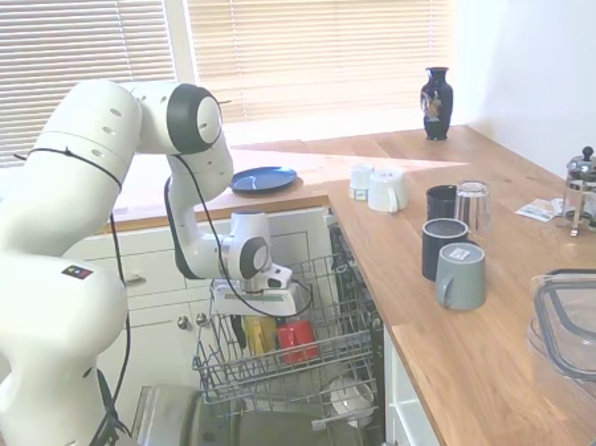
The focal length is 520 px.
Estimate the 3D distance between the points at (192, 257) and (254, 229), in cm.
14.1
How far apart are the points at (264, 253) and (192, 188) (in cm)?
25.0
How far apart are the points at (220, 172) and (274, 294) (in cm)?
38.7
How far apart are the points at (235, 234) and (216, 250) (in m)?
0.051
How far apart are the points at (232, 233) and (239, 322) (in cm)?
26.7
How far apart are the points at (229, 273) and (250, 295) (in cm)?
15.9
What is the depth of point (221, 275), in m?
1.072
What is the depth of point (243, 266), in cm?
104.9
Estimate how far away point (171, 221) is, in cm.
100.9
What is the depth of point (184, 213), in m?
0.997
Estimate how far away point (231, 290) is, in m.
1.206
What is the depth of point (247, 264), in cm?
105.2
